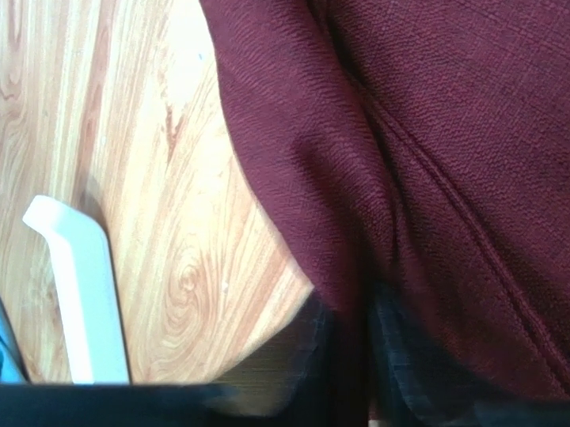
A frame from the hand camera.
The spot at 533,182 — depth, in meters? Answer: 0.113 meters
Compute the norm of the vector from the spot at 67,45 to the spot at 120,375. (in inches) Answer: 6.9 inches
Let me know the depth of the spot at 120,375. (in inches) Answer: 11.5 inches
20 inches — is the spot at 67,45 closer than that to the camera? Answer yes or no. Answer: yes
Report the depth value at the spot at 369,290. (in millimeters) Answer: 133 millimeters
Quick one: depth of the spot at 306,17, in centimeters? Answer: 14.6 centimeters
